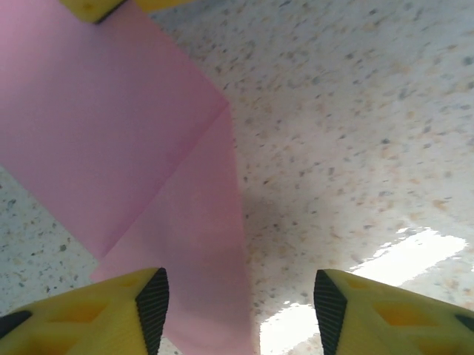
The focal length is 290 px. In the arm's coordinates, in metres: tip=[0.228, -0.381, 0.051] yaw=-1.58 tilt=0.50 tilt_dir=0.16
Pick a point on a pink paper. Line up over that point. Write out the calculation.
Pink paper: at (115, 132)
Spot straight below the gripper: (249, 254)
Gap right in the image ≈ -0.065 m
Gap up in the image ≈ 0.057 m
Image right, in the arm's axes = (cos(yaw), sin(yaw)) = (cos(-1.58), sin(-1.58)) = (-0.009, -1.000)
Image up, in the arm's axes = (-sin(yaw), cos(yaw)) = (1.000, -0.009)
Move = gap right · image right + gap up · image up = -0.065 · (-0.009, -1.000) + 0.057 · (1.000, -0.009) = (0.058, 0.064) m
New position = tip + move = (0.228, -0.381) + (0.058, 0.064) = (0.286, -0.317) m
Distance to move = √(0.058² + 0.064²) = 0.086 m
Lined up already (within 0.02 m)? 0.086 ≥ 0.02, so no
